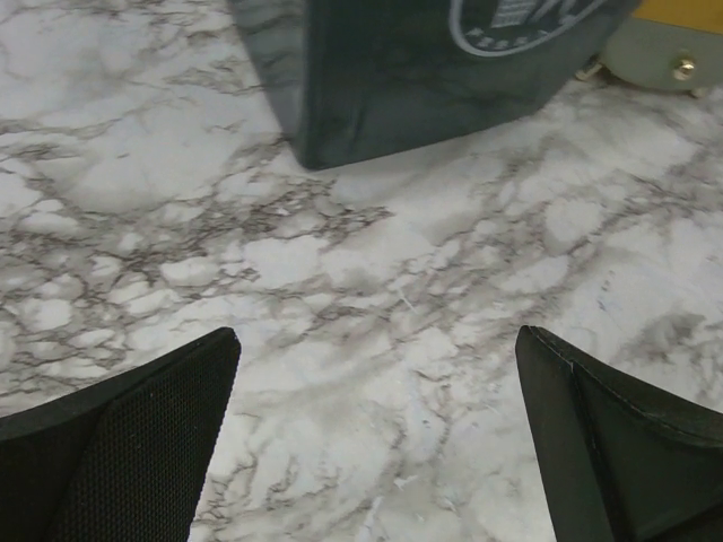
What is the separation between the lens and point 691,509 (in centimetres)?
6.0

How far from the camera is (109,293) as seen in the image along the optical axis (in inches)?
13.90

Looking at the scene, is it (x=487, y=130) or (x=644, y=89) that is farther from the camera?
(x=644, y=89)

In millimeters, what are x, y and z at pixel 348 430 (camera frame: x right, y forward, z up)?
(-9, 346, -113)

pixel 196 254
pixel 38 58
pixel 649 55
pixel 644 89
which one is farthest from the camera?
pixel 644 89

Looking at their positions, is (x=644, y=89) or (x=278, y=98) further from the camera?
(x=644, y=89)

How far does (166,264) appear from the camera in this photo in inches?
14.45

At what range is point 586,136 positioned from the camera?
19.05 inches

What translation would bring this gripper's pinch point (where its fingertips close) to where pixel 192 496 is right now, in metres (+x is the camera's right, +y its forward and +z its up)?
(-0.045, -0.028, -0.034)

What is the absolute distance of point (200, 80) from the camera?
0.427 m

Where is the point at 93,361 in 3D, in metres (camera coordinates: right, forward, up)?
(-0.177, 0.336, -0.060)

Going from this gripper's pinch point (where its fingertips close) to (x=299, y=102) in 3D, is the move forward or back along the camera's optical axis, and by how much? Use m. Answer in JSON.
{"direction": "forward", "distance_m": 0.179}

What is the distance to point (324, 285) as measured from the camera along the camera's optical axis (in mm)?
382

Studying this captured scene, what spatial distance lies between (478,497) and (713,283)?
12.44 inches

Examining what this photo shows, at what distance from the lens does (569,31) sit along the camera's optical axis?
333 mm

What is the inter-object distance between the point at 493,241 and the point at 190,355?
1.122 feet

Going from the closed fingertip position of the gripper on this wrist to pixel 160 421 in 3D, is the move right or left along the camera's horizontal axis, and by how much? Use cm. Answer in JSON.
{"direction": "left", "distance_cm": 4.6}

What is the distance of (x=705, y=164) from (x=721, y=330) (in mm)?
189

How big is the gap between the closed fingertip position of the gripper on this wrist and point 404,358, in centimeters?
22.9

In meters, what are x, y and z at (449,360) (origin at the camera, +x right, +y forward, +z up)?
(0.069, 0.377, -0.070)

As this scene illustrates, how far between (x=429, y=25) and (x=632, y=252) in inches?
11.88

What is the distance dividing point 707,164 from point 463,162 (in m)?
0.288

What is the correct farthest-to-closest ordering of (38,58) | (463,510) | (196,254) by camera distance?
(38,58), (196,254), (463,510)

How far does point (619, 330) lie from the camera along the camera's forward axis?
0.411 metres

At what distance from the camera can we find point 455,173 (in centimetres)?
43.9

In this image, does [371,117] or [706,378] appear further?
[706,378]

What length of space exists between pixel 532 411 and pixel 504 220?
32.0cm
